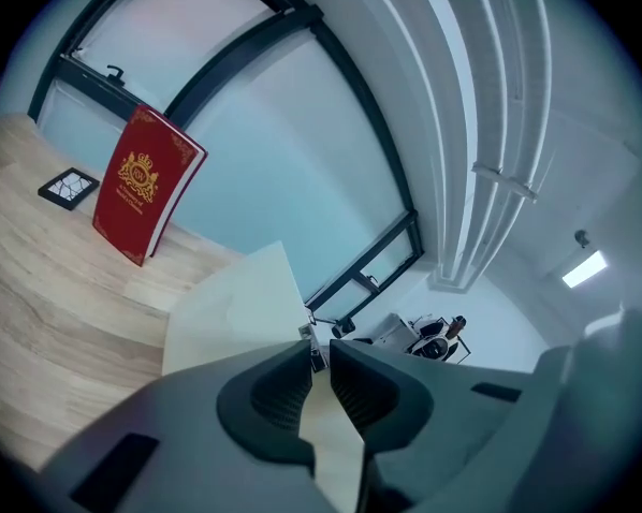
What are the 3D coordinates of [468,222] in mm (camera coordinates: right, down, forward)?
(1473, -350, 1284)

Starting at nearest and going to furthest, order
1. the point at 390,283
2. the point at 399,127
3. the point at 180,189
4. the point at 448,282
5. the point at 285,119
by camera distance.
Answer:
1. the point at 180,189
2. the point at 285,119
3. the point at 399,127
4. the point at 390,283
5. the point at 448,282

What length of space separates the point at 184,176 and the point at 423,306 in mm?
3254

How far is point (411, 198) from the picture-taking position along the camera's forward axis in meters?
1.352

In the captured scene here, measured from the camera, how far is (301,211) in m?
1.048

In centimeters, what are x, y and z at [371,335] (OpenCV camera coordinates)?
(92.6, 142.9, 268.8)

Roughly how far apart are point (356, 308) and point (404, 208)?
61.09 inches

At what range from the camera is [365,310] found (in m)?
2.297

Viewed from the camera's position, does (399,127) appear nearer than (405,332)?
Yes

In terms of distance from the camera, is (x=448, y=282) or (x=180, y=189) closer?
(x=180, y=189)

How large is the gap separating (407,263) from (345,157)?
5.773 ft

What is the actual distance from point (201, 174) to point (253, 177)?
0.897ft

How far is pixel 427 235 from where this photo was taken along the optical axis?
1605 mm

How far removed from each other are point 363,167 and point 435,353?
2.100 meters

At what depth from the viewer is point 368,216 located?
4.393ft

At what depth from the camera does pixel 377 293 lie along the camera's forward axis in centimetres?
224.9

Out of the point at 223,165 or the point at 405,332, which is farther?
the point at 405,332

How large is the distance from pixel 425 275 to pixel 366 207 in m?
1.416

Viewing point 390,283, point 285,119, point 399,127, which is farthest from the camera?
point 390,283

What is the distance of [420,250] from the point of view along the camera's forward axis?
199.5 cm

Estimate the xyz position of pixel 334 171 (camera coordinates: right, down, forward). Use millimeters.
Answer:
(85, -543, 965)

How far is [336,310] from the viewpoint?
7.028 ft

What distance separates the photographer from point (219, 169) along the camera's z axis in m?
0.689
